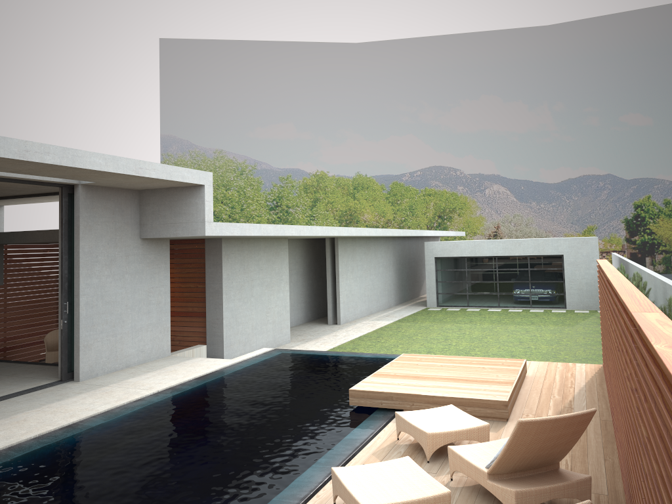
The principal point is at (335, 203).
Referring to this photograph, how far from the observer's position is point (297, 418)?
284 inches

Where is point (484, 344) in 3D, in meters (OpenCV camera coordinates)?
(3.90, 3.72, 15.23)

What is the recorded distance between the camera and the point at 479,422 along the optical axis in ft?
19.3

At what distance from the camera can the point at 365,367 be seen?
9.97 m

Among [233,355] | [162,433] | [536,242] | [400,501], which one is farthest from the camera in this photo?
[536,242]

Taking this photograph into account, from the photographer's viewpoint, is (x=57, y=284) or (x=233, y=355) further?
(x=57, y=284)

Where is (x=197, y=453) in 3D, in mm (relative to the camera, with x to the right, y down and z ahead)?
(-1456, 2620, 6083)

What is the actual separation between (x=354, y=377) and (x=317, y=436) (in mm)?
2808

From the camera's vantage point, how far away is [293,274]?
65.5ft

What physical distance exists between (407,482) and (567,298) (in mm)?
19980

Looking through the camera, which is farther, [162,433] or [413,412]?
[162,433]

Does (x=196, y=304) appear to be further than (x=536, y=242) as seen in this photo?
No

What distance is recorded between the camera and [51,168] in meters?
7.84

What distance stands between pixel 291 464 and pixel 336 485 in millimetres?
1154

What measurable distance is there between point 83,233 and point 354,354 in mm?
5383

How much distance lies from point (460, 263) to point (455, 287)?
102cm

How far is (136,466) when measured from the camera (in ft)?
18.9

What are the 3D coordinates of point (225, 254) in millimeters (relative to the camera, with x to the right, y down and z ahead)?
(-2595, 1211, 13608)

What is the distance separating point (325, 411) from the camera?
7.45 m

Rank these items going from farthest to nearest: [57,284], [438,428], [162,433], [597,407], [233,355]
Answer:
[57,284], [233,355], [597,407], [162,433], [438,428]

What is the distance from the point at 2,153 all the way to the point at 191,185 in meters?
3.92

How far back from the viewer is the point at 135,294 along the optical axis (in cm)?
1082

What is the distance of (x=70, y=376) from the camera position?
9605 mm
